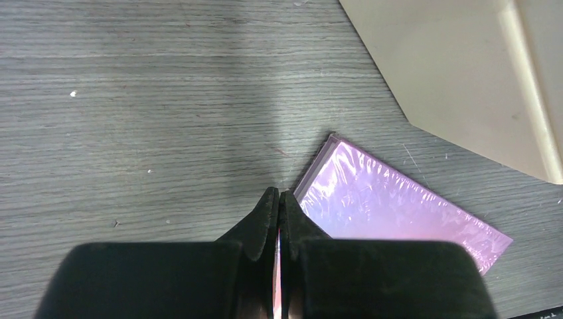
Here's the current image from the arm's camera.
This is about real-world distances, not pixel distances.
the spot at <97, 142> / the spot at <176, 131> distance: 4 centimetres
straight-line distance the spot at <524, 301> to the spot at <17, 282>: 39 centimetres
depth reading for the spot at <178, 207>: 15 centimetres
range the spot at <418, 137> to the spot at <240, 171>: 11 centimetres
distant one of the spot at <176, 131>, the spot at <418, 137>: the spot at <418, 137>
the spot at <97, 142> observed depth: 13 centimetres
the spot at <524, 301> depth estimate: 27 centimetres
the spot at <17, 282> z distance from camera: 14 centimetres
